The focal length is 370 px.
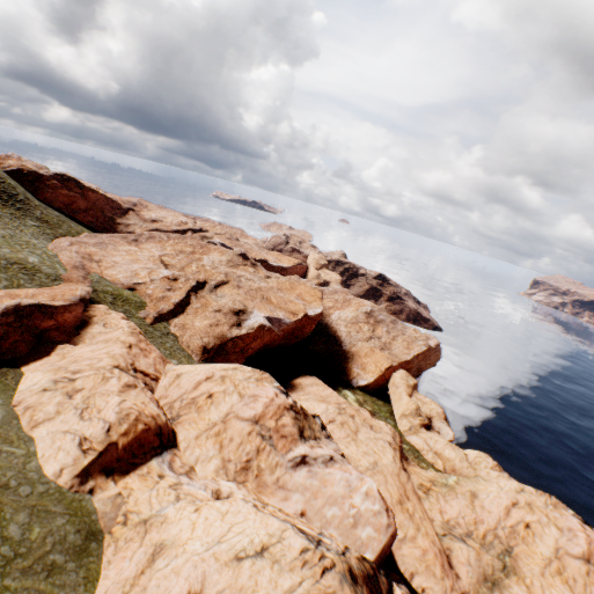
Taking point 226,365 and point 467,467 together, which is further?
point 467,467

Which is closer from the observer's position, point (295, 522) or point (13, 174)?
point (295, 522)

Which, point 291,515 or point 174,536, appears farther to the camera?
point 291,515

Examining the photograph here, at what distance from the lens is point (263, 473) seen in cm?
2261

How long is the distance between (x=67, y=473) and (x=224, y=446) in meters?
8.77

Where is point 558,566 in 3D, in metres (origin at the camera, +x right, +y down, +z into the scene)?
(17.99, 18.64, 27.78)

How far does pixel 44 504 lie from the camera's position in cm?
1529

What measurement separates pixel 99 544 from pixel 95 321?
825 inches

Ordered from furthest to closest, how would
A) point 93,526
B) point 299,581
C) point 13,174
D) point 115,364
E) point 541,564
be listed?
point 13,174
point 541,564
point 115,364
point 93,526
point 299,581

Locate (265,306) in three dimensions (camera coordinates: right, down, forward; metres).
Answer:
(-4.17, 1.15, 47.56)

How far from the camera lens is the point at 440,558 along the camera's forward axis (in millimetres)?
26323

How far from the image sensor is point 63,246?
44.8 metres

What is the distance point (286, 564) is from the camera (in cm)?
1295

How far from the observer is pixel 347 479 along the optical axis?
2326 centimetres

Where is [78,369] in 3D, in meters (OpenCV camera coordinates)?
(-14.07, 4.67, 23.12)

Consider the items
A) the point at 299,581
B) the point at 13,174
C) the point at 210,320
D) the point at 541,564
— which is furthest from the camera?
the point at 13,174

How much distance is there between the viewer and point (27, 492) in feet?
50.0

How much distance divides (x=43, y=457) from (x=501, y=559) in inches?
1192

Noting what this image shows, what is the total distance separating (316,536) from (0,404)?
17949mm

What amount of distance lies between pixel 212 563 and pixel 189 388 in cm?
1438

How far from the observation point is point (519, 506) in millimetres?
30702

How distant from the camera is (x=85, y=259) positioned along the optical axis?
44.4 meters

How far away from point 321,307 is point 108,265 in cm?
3012
